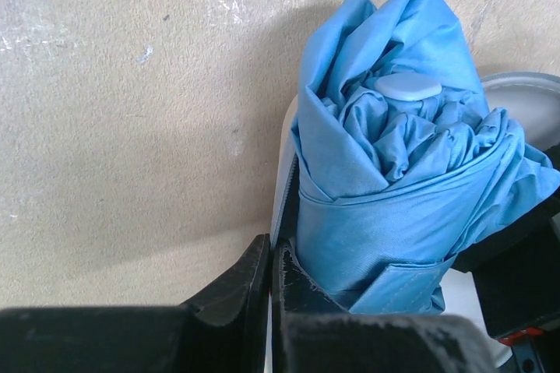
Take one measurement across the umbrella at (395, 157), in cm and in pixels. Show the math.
Real span ≈ 8.5 cm
Opposite edges: (300, 67), (481, 239)
Apparent span = √((481 − 300)² + (239 − 67)²) = 250 px
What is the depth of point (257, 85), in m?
0.139
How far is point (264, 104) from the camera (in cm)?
14.3
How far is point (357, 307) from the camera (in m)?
0.116
